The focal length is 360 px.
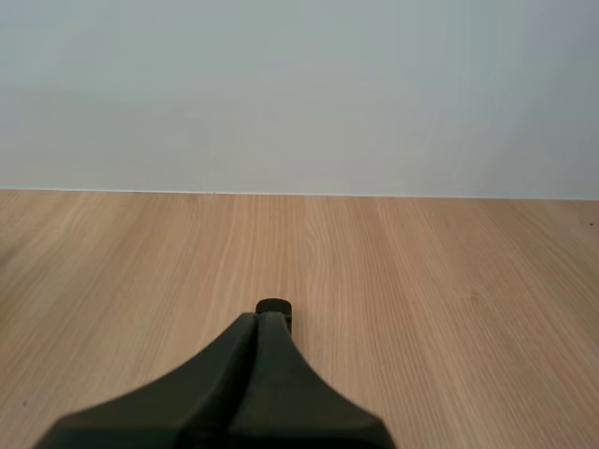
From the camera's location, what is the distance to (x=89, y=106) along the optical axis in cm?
37.0

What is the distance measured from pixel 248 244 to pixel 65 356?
171 millimetres

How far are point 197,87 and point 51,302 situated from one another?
234 mm

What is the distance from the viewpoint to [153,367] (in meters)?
0.243

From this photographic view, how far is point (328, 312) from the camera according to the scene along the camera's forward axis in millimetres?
288

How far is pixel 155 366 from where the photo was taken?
0.244 metres

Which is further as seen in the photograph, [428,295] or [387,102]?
[387,102]

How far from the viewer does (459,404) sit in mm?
228

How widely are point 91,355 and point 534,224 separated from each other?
441mm

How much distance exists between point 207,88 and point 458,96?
0.255 meters

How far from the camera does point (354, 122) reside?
384 millimetres

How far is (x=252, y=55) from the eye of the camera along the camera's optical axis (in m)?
0.344

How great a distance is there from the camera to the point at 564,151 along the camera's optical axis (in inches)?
16.03

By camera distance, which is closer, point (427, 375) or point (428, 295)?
point (427, 375)

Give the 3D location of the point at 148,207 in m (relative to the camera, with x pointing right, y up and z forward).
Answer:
(-0.172, 0.024, 0.406)

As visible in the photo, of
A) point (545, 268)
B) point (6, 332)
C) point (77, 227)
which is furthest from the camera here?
point (77, 227)

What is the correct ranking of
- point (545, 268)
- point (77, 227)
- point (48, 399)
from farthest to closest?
point (77, 227), point (545, 268), point (48, 399)

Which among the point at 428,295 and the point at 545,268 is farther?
the point at 545,268

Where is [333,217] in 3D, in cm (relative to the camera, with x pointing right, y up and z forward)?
(3.5, 1.2, 39.8)

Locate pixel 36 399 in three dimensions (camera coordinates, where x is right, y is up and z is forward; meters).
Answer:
(-0.164, -0.106, 0.222)

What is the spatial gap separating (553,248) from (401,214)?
6.09 inches

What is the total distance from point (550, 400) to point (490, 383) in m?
0.036

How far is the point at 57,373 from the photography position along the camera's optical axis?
0.777 feet
